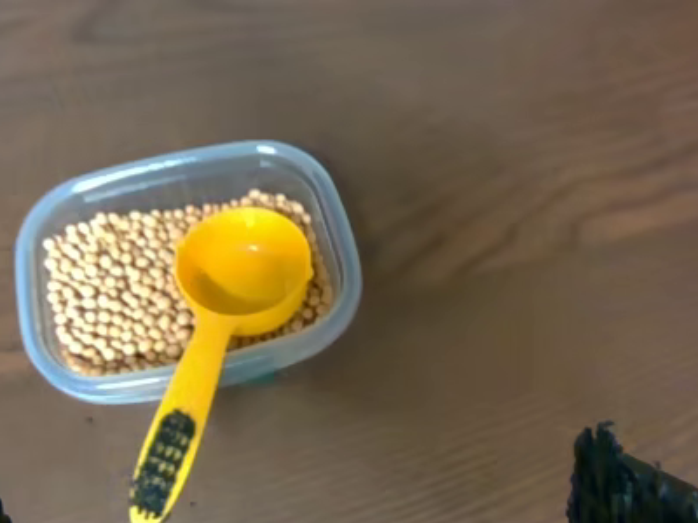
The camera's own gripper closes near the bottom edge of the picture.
The horizontal offset in the image from the tool tip to the bright yellow scoop at pixel (213, 323) is 25 millimetres to the left.
The gripper's remaining advance to be level with the bright yellow scoop at pixel (213, 323) is 155 millimetres.
